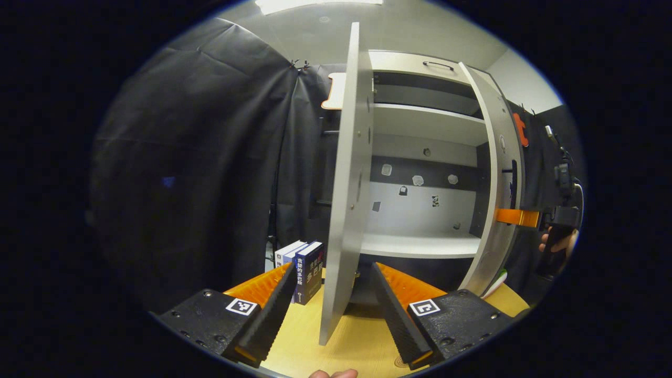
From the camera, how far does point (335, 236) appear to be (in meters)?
0.149

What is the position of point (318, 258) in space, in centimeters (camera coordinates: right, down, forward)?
(-5.7, 26.8, 55.0)

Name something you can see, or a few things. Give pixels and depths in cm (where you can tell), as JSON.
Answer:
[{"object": "wooden table", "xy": [363, 336]}, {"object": "white cabinet", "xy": [420, 126], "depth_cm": 49.0}]

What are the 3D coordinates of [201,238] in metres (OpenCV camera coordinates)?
(-0.457, 0.182, 0.417)

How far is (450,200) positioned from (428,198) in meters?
0.102

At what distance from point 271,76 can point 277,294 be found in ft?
2.814

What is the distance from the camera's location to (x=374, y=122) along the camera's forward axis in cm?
52.6

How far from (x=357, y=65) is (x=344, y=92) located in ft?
0.190

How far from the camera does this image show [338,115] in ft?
2.397

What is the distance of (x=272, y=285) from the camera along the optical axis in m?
0.097

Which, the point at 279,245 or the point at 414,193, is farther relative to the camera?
the point at 279,245

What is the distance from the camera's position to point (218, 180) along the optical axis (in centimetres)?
46.7

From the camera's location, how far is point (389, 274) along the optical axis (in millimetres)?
115

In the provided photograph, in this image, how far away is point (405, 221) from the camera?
62.2 centimetres

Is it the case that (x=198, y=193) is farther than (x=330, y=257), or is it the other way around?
(x=198, y=193)

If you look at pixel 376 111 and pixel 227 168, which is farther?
pixel 227 168

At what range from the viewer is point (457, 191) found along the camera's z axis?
562 mm

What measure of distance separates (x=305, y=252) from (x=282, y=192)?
37.7 cm
